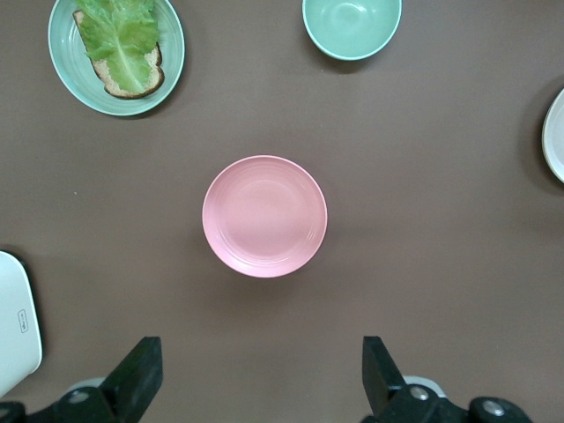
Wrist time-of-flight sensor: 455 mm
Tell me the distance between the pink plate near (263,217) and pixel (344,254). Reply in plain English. The distance is about 5.8 inches.
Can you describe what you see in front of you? A brownish-grey surface holds a pink plate near the middle, with a green plate of bread and lettuce at the upper left and an empty green bowl at the top. Parts of two white objects show at the left and right edges, and two dark gripper fingers reach in from the bottom.
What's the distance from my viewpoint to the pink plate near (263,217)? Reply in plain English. That's 22.1 inches.
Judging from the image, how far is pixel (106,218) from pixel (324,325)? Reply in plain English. Straight line: 16.3 inches.
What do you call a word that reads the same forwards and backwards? It's called a palindrome.
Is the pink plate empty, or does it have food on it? It's empty
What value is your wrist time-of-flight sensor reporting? 455 mm
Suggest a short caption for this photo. Pastel dishes and a lettuce-topped slice
